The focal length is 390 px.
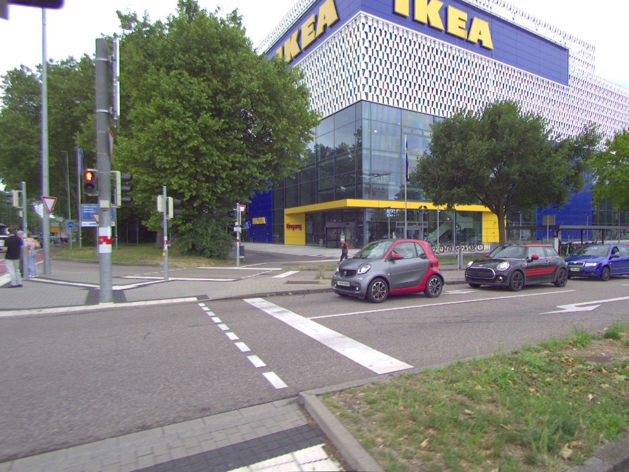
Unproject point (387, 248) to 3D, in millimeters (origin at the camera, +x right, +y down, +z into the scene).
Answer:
(1831, 304, 9639)

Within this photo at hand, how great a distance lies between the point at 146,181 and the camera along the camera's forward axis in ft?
80.6

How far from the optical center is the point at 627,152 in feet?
120

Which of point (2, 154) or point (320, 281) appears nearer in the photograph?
point (320, 281)

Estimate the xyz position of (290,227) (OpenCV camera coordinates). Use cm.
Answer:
(-344, -119, 5647)

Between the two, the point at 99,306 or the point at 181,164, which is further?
the point at 181,164

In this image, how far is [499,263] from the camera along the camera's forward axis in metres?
11.6

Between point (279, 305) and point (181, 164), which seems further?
point (181, 164)

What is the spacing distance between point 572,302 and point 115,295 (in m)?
11.5

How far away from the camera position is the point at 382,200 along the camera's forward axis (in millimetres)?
42118

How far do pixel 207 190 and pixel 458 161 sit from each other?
622 inches

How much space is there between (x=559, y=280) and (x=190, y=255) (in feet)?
69.6

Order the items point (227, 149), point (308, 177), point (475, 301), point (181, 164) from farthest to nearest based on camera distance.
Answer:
point (308, 177) > point (227, 149) > point (181, 164) > point (475, 301)

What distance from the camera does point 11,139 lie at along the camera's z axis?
37030 millimetres

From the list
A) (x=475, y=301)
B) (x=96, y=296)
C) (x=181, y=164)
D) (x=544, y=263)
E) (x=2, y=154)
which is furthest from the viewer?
(x=2, y=154)

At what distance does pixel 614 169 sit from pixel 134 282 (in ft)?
144

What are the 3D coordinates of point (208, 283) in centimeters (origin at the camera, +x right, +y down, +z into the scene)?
(-359, 157, 1345)

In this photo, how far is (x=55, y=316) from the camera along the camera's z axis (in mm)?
8107

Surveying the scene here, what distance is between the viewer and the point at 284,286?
11.4 metres

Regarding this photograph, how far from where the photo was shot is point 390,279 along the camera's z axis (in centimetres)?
940

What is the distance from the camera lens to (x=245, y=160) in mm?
27006

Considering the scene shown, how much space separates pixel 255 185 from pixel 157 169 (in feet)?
19.9

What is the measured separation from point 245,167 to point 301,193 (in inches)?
2142
